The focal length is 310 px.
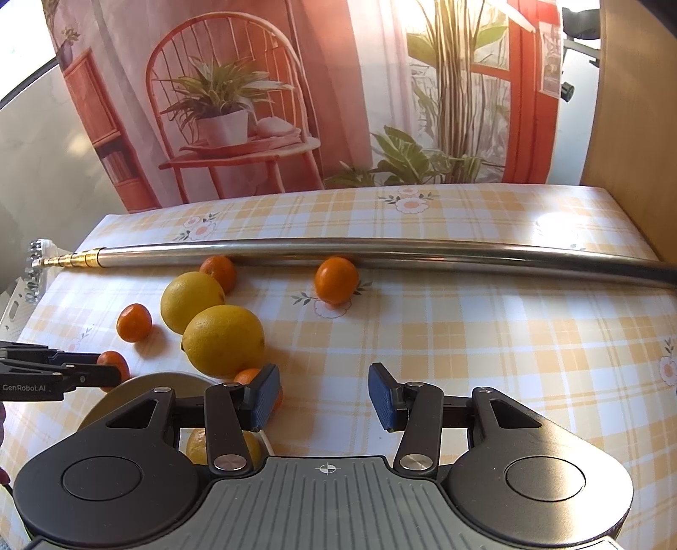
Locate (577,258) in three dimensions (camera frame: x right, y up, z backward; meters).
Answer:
(0.228, 0.034, -0.216)

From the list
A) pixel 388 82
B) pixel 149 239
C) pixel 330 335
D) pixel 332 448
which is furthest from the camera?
pixel 388 82

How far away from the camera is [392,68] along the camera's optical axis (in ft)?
1.508

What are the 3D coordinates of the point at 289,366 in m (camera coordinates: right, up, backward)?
(-0.027, -0.054, -0.238)

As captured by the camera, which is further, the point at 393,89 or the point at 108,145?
the point at 108,145

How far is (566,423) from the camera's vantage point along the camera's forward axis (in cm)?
15.7

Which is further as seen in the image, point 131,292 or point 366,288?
point 131,292

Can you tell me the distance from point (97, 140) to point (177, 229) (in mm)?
680

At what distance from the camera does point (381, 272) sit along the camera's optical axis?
0.283 metres

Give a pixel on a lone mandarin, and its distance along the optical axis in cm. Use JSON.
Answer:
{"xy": [337, 280], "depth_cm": 25.2}

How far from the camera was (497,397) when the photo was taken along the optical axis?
78 mm

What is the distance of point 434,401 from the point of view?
0.083 meters

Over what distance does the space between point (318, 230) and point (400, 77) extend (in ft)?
1.250

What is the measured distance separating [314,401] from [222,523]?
0.583 feet

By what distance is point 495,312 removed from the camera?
230 millimetres

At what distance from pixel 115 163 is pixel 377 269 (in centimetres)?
92.7

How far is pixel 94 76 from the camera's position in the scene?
0.523 meters

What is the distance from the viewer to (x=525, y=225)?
29.3 centimetres
